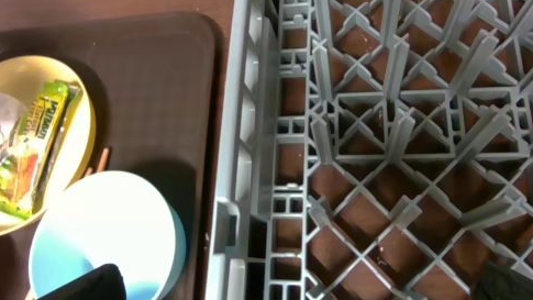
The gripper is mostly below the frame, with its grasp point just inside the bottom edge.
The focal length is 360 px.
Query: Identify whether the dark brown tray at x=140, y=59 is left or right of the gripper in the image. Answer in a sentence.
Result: Aligning the TCP with the dark brown tray at x=140, y=59 requires a shift to the left.
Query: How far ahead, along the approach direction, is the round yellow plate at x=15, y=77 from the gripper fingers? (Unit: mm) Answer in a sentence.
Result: The gripper's remaining advance to be level with the round yellow plate at x=15, y=77 is 296 mm.
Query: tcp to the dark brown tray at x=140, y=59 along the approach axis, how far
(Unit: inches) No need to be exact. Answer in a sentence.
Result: Along where the gripper points, the separation between its tips and the dark brown tray at x=140, y=59 is 12 in.
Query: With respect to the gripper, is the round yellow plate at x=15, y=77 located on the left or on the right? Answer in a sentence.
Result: In the photo, the round yellow plate at x=15, y=77 is found to the left of the gripper.
